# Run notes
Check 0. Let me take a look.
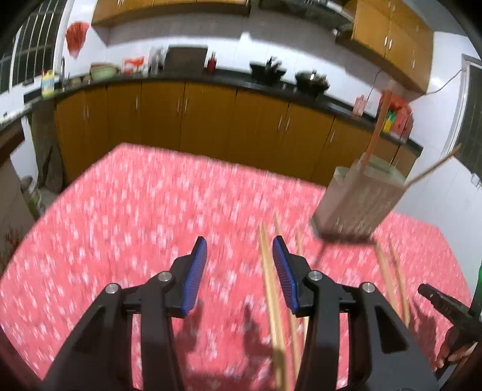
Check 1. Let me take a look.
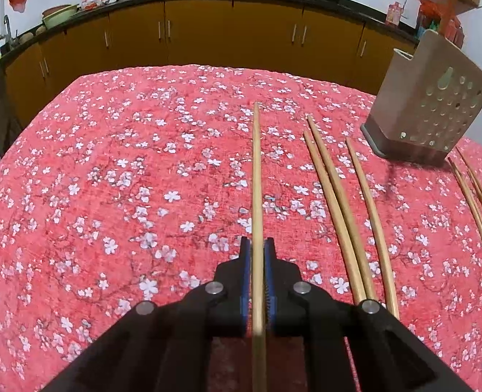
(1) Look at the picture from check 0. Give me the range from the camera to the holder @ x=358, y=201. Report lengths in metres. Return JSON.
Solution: {"result_m": 0.233}
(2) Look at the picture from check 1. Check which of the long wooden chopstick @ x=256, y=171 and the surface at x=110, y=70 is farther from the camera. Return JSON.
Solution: {"result": "surface at x=110, y=70"}
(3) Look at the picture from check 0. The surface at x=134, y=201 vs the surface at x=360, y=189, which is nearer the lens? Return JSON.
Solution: {"result": "surface at x=360, y=189"}
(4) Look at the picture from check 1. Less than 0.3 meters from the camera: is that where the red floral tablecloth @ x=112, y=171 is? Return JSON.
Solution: {"result": true}
